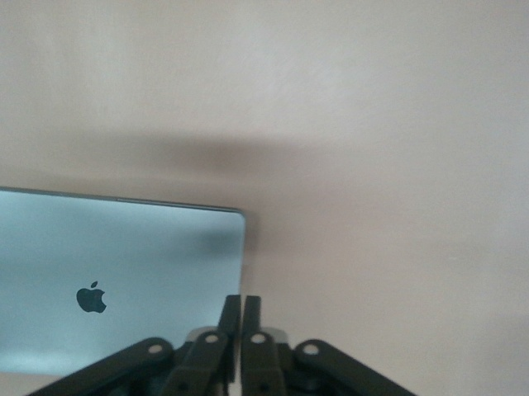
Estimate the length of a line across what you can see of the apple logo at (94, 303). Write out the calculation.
True size ~ 2.8 cm
Endpoints: (87, 289), (98, 312)
Size in the image = sqrt((98 - 87)**2 + (312 - 289)**2) = 25 px
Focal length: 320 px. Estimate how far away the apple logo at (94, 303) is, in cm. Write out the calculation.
Distance = focal length * true size / size in the image = 320 * 2.8 / 25 = 35.8 cm
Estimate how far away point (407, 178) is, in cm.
32.1
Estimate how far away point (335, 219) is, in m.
0.329
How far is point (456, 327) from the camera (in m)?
0.367
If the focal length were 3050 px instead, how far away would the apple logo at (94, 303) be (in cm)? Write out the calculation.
Distance = focal length * true size / size in the image = 3050 * 2.8 / 25 = 341.6 cm
